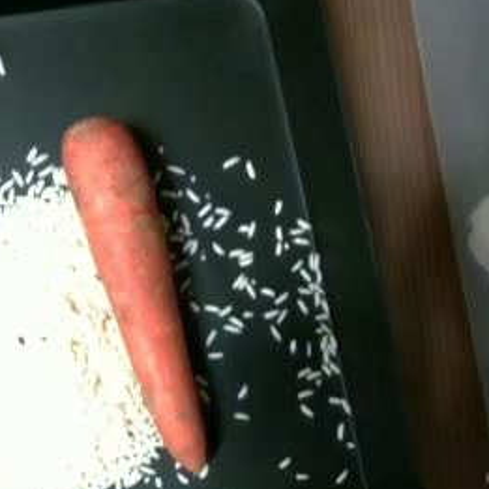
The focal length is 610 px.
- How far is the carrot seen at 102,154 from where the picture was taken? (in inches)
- About 8.5 in from the camera.
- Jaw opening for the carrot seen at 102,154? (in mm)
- Close to 23 mm.
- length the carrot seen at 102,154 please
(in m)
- It's 0.136 m long.
